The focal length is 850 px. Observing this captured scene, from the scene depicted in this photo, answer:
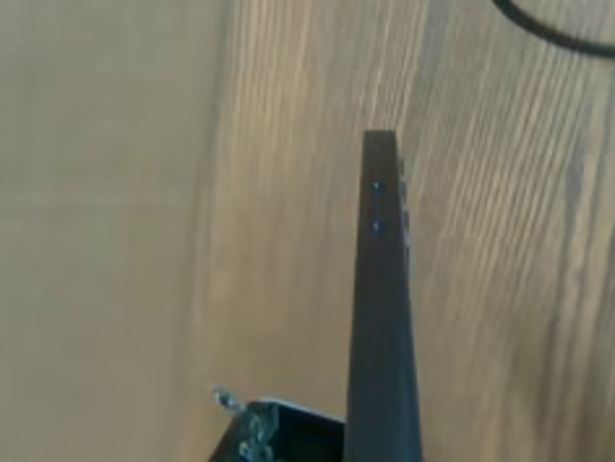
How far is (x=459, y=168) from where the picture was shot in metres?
0.377

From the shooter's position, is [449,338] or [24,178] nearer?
[449,338]

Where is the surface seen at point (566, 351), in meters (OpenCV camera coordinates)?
(0.107, 0.049, 0.335)

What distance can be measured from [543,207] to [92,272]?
11.29 inches

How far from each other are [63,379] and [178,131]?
6.55 inches

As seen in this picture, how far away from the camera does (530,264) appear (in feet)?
1.141

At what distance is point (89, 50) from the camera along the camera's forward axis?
1.547 ft

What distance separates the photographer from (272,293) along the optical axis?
494 millimetres

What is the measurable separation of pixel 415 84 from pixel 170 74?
0.168 meters

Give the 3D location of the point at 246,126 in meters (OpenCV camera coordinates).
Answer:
(-0.033, -0.060, 0.505)

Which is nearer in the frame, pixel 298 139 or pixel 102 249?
pixel 298 139

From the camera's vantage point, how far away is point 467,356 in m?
0.379

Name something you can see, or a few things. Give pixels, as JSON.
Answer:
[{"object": "phone", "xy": [379, 343]}]

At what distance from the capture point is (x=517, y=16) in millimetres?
348

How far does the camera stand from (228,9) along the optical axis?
50.9cm

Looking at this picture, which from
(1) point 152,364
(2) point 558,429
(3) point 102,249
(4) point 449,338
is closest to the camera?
(2) point 558,429

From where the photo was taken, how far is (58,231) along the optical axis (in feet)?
1.632
